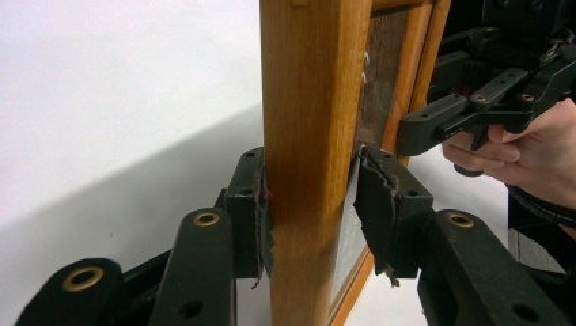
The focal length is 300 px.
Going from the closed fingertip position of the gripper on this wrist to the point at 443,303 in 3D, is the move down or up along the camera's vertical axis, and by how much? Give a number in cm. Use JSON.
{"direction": "down", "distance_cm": 2.4}

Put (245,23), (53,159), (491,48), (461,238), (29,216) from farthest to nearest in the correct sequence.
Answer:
(245,23), (491,48), (53,159), (29,216), (461,238)

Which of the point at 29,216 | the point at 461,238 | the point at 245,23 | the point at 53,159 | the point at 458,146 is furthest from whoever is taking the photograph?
the point at 245,23

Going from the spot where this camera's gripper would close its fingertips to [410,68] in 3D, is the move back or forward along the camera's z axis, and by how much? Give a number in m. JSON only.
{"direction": "forward", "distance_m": 0.028}

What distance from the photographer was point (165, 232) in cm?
16.8

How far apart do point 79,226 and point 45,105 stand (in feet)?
0.30

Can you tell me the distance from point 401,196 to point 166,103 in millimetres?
209

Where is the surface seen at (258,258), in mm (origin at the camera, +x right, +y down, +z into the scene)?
(-8, 26, 80)

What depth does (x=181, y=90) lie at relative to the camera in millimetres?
250

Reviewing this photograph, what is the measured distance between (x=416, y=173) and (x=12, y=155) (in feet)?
1.08

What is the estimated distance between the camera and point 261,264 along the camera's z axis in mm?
82

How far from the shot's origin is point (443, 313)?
64 mm

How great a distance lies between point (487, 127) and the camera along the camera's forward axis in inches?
7.14

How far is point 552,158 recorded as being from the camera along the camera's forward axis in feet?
0.72

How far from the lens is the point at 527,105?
158mm

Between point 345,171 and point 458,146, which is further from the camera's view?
point 458,146

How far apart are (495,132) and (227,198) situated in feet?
0.60

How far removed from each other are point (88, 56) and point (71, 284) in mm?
239

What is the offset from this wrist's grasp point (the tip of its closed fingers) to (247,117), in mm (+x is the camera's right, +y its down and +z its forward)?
(-45, -48, 149)

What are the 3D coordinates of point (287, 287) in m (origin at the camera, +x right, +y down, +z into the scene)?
(0.000, 0.044, 0.104)

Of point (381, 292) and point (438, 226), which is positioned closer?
point (438, 226)

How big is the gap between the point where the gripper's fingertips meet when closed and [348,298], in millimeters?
108

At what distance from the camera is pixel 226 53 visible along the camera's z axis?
0.32m

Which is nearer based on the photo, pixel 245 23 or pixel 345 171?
pixel 345 171

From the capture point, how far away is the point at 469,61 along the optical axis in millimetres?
202

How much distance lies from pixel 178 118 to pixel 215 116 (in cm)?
3.1

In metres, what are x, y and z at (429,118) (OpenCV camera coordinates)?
(0.073, -0.023, 0.151)
